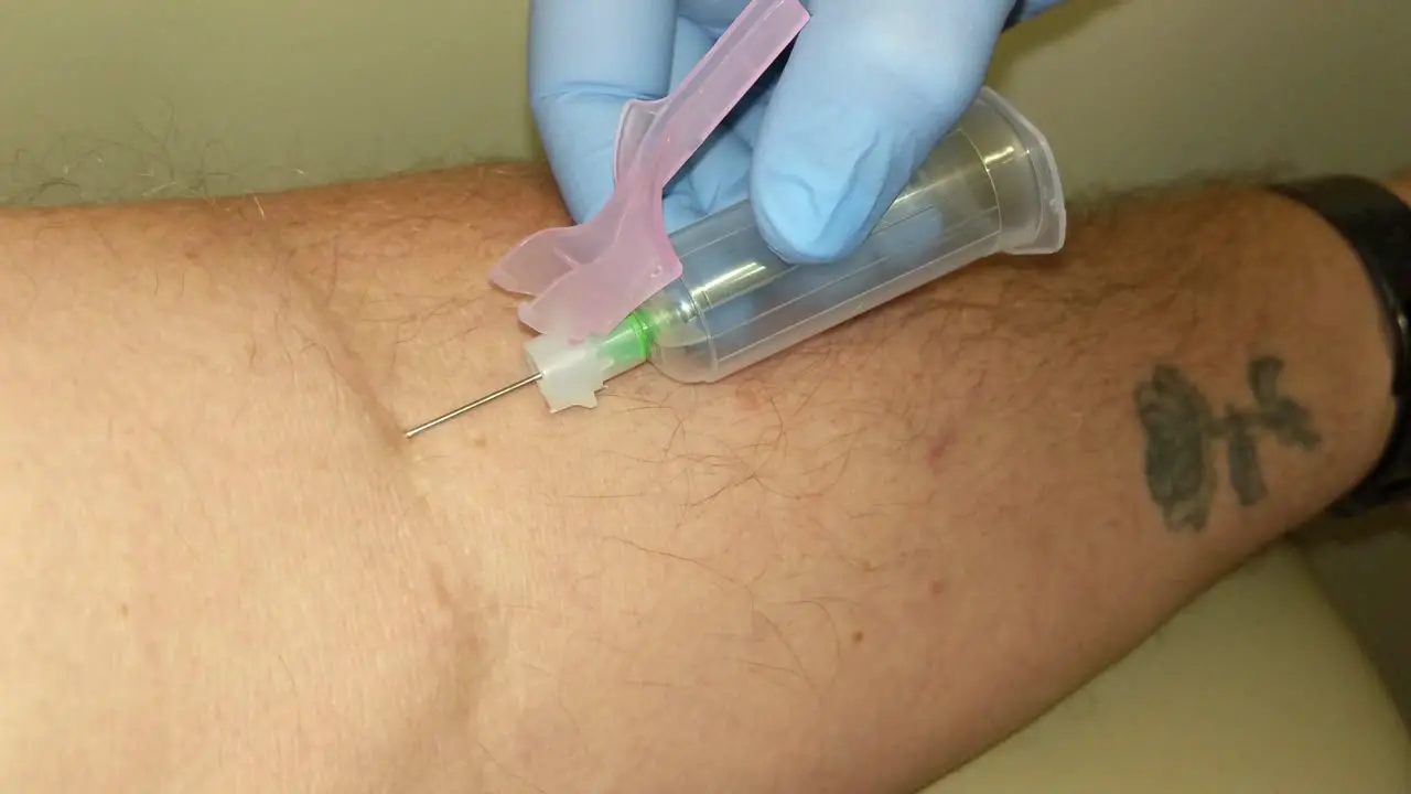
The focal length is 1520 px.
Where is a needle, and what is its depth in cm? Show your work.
Position in the image: (474, 405)
Edge pixels: (407, 436), (542, 373)
Size in the image = sqrt((542 - 407)^2 + (436 - 373)^2) = 149 px
Physical size ≈ 1.8 cm
Depth = focal length * physical size / size in the image = 1520 * 1.8 / 149 = 18.4 cm
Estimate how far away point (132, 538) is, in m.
0.17
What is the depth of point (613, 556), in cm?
18.5
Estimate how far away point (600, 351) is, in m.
0.18
